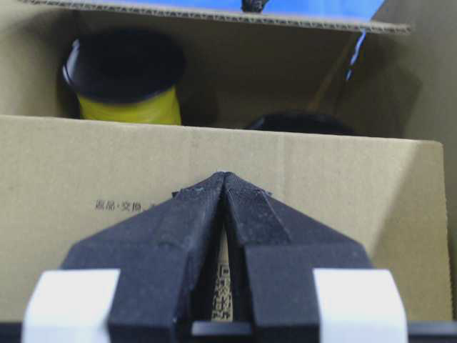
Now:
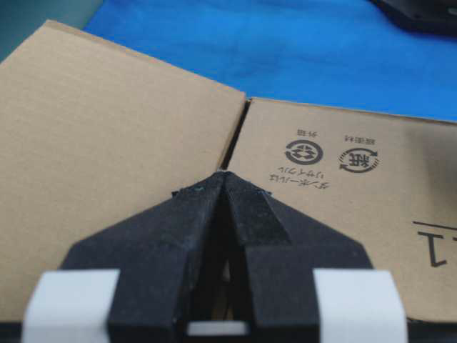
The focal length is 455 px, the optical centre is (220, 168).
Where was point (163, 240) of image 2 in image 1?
on the gripper
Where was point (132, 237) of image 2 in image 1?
on the gripper
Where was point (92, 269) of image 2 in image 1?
on the gripper
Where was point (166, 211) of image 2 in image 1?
on the gripper
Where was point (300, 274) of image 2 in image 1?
on the gripper
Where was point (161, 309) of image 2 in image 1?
on the gripper
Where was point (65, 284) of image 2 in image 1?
on the gripper
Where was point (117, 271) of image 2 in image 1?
on the gripper
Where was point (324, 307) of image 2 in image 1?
on the gripper
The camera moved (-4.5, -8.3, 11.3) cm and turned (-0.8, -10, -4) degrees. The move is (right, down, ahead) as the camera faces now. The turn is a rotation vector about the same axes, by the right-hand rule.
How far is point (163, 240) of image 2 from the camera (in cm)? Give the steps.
Match in image 1: it moves with the camera, so can't triangulate
Depth by eye: about 8.0 cm
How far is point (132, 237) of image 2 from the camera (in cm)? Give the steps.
Match in image 1: it moves with the camera, so can't triangulate
Depth by eye: about 8.1 cm
